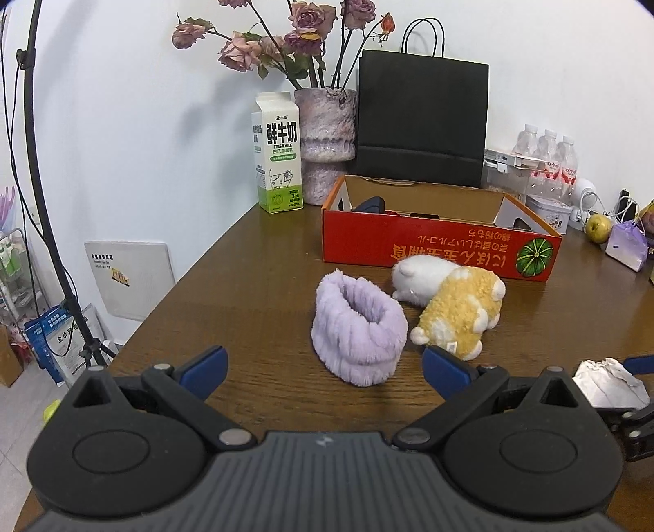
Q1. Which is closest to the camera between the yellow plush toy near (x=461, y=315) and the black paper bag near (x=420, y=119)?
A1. yellow plush toy

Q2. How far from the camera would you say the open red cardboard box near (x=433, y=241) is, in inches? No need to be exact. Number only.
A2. 14

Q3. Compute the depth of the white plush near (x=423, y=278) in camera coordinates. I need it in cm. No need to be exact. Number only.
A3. 28

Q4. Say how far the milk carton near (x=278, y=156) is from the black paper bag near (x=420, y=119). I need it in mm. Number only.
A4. 278

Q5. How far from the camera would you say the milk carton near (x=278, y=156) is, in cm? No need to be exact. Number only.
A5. 52

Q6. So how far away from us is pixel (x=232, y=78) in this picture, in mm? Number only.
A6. 599

